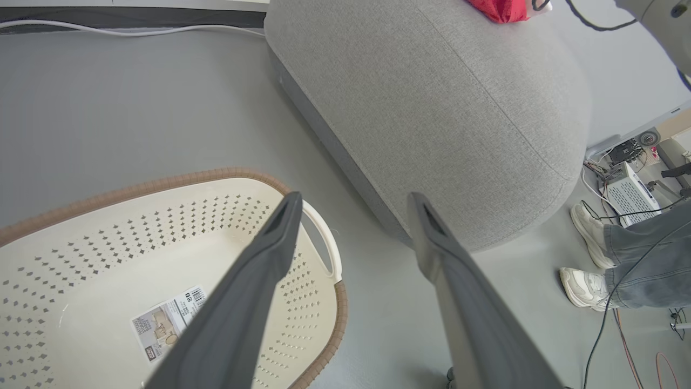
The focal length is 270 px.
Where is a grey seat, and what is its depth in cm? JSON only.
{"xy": [442, 108], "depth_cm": 32.7}
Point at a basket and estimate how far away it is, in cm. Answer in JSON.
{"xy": [161, 186], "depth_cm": 23.7}
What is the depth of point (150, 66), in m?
0.445
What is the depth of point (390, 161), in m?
0.398
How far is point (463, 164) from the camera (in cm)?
33.2
